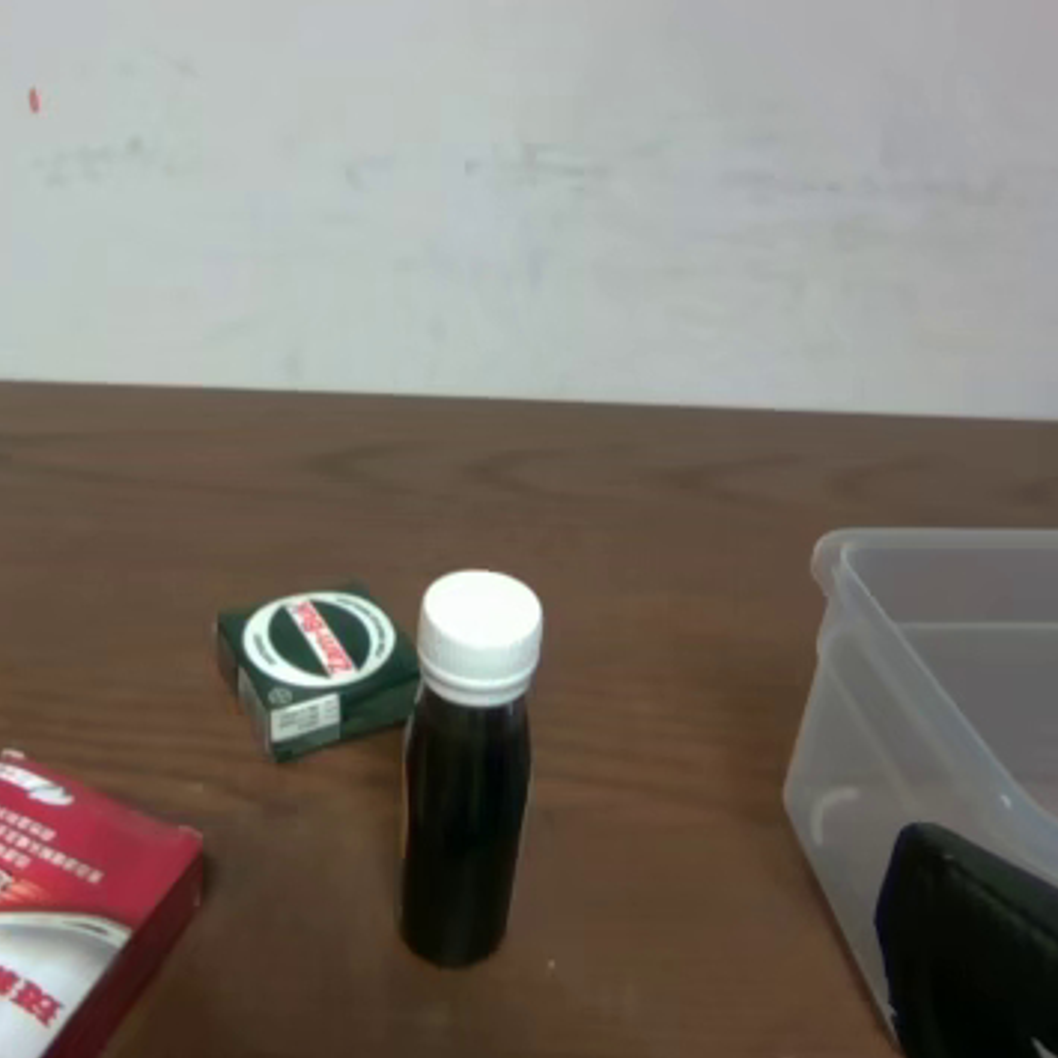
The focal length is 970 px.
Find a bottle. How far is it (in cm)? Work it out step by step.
Pixel: (469, 746)
Opposite edges: (403, 764), (528, 773)
Size in the image = √((528 - 403)² + (773 - 764)²) = 125 px
Real size ≈ 3.2 cm
Distance from the camera = focal length × real size / size in the image = 970 × 3.2 / 125 = 24.8 cm
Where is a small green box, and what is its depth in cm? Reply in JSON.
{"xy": [317, 660], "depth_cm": 34.8}
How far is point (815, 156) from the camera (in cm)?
54.2
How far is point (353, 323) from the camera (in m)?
0.597
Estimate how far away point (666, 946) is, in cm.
28.5
